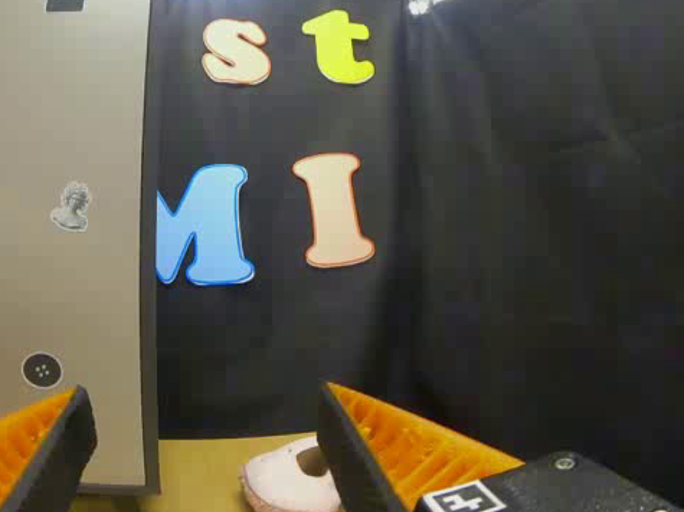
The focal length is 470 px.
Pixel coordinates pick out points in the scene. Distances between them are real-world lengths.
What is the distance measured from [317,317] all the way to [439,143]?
545mm

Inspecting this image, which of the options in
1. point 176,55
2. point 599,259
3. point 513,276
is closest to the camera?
point 599,259

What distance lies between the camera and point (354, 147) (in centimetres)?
118.7

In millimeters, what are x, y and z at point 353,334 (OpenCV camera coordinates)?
(36, 224, 1159)

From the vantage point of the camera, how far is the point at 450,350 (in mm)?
948

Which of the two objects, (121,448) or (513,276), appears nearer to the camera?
(121,448)

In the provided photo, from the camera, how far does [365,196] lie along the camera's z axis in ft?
3.809

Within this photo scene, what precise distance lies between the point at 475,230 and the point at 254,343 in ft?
1.921

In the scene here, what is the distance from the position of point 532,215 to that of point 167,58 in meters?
0.984

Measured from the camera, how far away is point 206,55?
1084mm

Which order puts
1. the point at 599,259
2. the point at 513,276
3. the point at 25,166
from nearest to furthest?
1. the point at 25,166
2. the point at 599,259
3. the point at 513,276

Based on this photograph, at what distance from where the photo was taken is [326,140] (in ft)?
3.821

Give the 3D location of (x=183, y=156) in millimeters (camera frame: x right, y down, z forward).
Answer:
(-381, -275, 1049)

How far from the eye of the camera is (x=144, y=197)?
409 mm

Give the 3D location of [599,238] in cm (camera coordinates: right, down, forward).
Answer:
(44.8, -1.3, 70.8)

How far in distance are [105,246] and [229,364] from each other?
74.8 cm

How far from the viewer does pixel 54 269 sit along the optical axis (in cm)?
38.0

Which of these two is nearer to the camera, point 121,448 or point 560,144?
point 121,448

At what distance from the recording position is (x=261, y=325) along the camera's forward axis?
3.598 feet

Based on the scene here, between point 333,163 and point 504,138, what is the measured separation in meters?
0.446

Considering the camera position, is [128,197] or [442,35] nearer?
[128,197]

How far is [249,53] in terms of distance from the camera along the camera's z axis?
44.18 inches

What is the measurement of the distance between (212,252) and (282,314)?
0.793 feet
